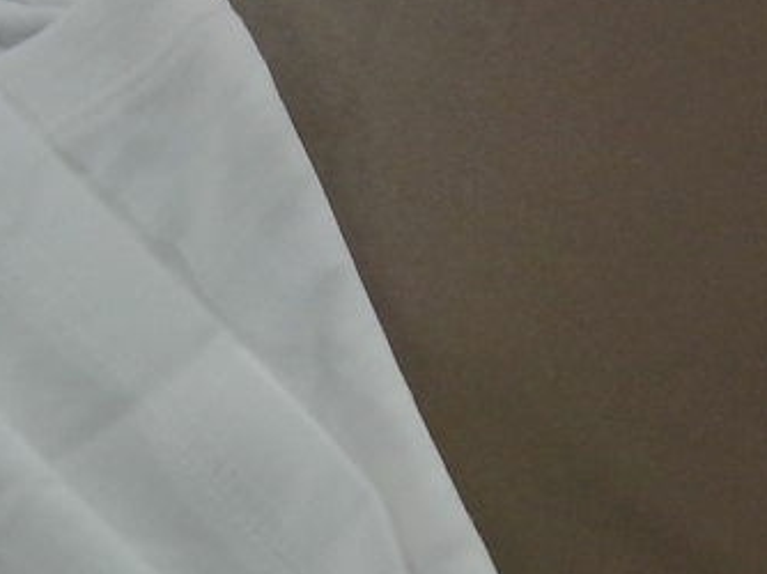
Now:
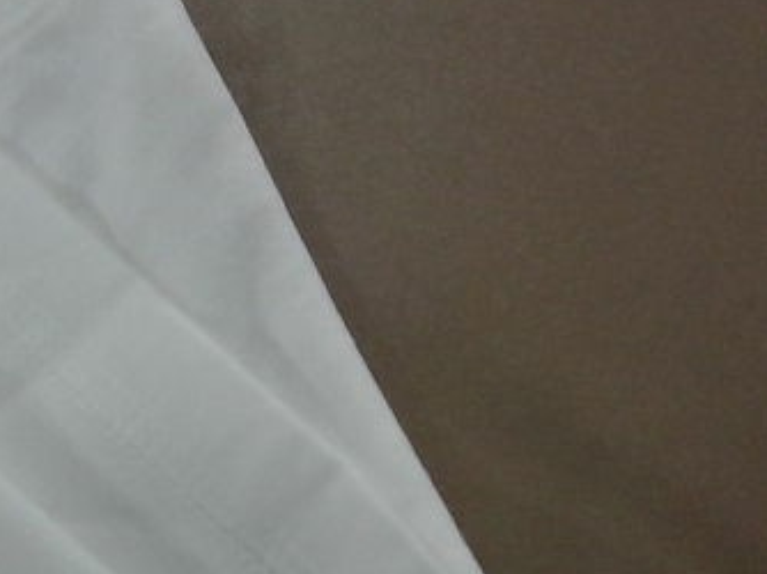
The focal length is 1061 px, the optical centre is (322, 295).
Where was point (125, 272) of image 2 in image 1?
[208, 321]
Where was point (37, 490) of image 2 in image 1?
[122, 514]
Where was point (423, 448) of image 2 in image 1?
[471, 499]
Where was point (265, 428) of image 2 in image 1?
[329, 472]
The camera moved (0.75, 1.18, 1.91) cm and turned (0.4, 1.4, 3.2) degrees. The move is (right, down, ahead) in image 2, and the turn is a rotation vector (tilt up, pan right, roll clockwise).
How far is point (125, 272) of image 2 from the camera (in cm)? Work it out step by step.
Match in image 1: (208, 321)
Lens distortion: small
With the camera's turn undone = (208, 321) rotated by (-0.4, -1.4, -3.2) degrees = (184, 336)
Shift in y = 336 - 272 = 64 px
Pixels from centre = 336 - 295 = 41 px
Depth = (focal length × move down - pixels from centre × move ahead) / shift = (1061 × 1.18 - 41 × 1.91) / 64 = (1251.98 - 78.31) / 64 = 1173.67 / 64 = 18.3 cm
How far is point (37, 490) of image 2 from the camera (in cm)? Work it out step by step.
Match in image 1: (122, 514)
Lens distortion: small
With the camera's turn undone = (122, 514) rotated by (-0.4, -1.4, -3.2) degrees = (108, 534)
Shift in x = 108 - 37 = 71 px
Pixels from centre = 108 - 322 = -214 px
Depth = (focal length × move right - pixels from centre × move ahead) / shift = (1061 × 0.75 - (-214) × 1.91) / 71 = (795.75 - (-408.74)) / 71 = 1204.49 / 71 = 17.0 cm
